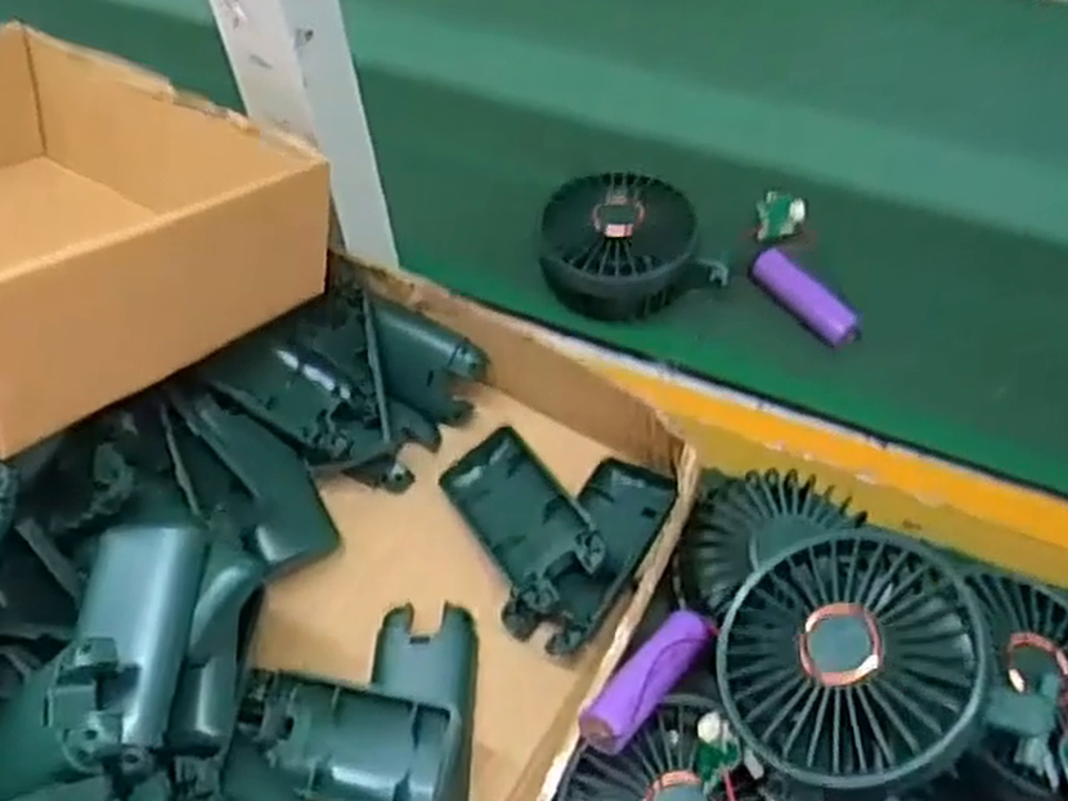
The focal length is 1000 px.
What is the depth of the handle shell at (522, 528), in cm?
45.6
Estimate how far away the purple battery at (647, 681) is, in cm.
37.6
